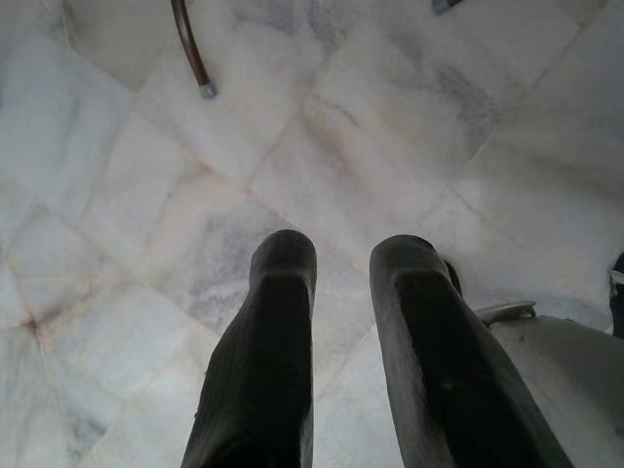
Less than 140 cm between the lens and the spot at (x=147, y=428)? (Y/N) Y
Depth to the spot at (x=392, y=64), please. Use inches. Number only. 24.0
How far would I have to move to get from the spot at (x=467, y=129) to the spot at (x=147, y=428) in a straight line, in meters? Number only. 0.759
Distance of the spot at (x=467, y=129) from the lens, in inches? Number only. 23.5
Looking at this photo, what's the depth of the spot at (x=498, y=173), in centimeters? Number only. 59.3
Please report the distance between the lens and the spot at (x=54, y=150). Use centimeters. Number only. 72.9
